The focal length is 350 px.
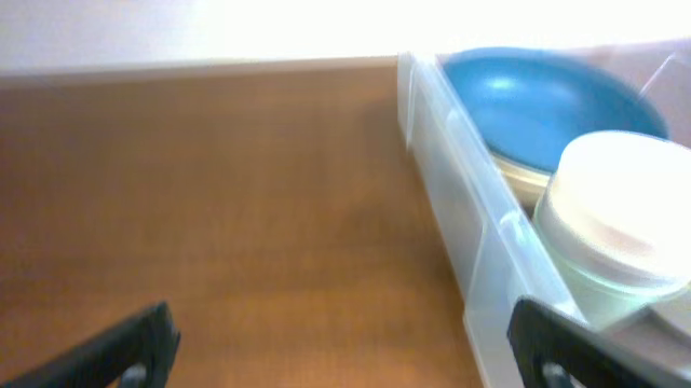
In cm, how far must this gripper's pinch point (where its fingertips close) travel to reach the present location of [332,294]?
18.2

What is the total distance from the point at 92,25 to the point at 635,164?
0.669 meters

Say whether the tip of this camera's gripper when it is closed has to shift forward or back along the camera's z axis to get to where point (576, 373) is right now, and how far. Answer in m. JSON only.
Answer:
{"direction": "back", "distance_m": 0.025}

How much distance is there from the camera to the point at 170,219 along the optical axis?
1.081ft

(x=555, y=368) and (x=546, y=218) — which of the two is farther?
(x=546, y=218)

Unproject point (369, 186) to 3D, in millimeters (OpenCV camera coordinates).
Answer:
(23, -8, 357)

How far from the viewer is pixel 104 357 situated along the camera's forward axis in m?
0.068

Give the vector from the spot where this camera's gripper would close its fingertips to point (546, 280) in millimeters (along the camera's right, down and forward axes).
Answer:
(74, -3, 31)

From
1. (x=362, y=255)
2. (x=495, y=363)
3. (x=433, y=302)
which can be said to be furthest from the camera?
(x=362, y=255)

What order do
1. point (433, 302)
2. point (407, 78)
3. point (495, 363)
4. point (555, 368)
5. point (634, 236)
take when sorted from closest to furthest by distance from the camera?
point (555, 368) → point (634, 236) → point (495, 363) → point (433, 302) → point (407, 78)

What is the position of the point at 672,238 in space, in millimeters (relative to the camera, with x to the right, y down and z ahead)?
(138, 19, 147)

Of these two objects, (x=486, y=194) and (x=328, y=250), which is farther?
(x=328, y=250)

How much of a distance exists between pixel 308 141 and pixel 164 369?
1.119 feet

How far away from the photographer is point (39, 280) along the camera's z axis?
0.283 meters

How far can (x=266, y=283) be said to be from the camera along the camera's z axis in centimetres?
27.9

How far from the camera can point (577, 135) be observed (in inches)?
14.44

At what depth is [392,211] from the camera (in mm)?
332

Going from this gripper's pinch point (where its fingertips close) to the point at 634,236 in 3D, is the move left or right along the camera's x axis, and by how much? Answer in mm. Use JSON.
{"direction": "right", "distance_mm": 126}

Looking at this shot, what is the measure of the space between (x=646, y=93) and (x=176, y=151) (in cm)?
51.4

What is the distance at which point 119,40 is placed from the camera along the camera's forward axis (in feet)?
1.749

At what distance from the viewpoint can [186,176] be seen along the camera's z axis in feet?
1.226

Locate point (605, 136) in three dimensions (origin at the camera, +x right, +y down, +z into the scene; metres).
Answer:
(0.138, -0.031, 0.186)

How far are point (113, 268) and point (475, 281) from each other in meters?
0.297

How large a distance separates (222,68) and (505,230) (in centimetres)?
53.4

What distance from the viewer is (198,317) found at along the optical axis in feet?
0.852

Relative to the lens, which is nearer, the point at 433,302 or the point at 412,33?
the point at 433,302

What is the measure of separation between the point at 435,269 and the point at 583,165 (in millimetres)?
143
